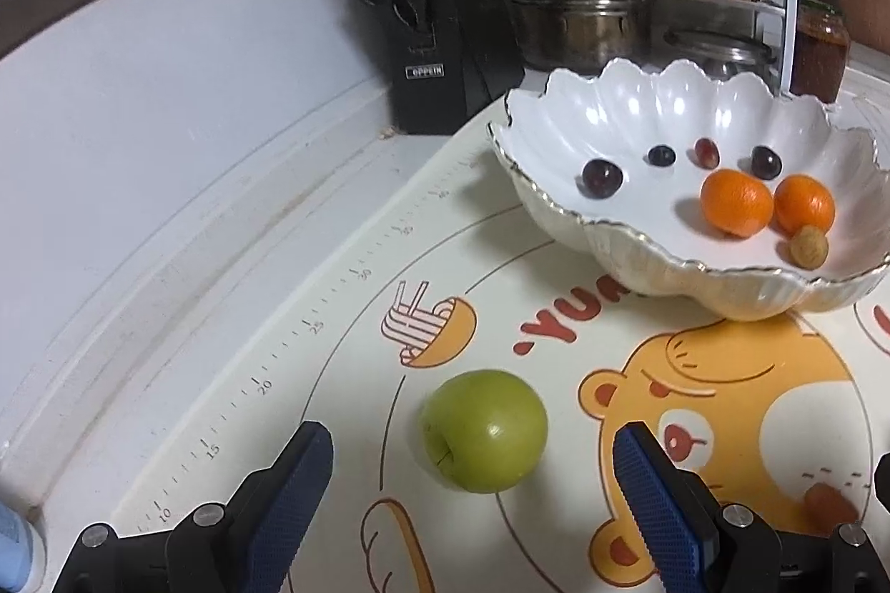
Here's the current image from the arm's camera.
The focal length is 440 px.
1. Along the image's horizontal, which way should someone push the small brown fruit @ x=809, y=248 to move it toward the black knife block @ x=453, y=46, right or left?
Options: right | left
left
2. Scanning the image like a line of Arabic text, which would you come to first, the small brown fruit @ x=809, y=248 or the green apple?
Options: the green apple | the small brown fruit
the small brown fruit
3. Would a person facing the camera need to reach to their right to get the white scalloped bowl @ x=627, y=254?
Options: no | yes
no
